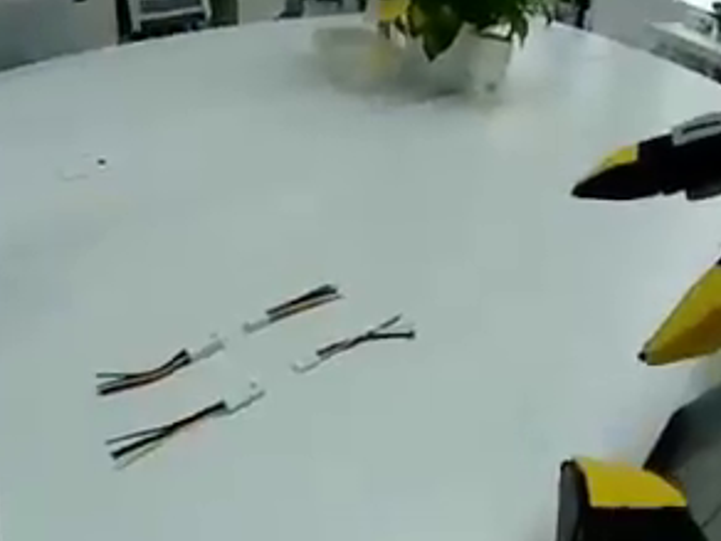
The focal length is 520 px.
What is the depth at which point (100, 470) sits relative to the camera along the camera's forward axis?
26.2 cm

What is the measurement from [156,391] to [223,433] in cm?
5.6

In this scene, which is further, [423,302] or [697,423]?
[423,302]

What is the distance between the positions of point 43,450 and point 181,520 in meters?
0.100

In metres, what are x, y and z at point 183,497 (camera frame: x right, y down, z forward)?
(-0.094, 0.129, 0.260)

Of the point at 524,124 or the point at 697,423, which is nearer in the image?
the point at 697,423

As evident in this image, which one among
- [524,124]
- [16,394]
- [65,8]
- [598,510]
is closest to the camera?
[598,510]

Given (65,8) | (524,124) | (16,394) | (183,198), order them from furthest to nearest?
(65,8)
(524,124)
(183,198)
(16,394)

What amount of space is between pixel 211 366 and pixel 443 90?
0.667 m

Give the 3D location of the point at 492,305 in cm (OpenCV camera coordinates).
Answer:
(10.9, 2.9, 42.0)

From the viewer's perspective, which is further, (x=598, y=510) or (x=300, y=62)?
(x=300, y=62)

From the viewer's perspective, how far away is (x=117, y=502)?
0.249m

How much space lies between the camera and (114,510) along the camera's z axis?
24.5 cm

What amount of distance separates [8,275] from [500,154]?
0.587 m

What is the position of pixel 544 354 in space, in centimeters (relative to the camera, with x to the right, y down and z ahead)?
(14.1, 6.5, 37.8)

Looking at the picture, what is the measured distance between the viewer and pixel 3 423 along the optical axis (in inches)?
10.62

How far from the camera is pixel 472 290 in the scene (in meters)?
0.434

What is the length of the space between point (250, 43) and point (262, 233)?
768 millimetres

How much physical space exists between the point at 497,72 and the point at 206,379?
27.64 inches

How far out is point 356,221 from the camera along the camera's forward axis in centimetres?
50.5

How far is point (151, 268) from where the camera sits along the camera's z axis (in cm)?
41.6

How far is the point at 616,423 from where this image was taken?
32.7cm

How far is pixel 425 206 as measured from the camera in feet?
1.759
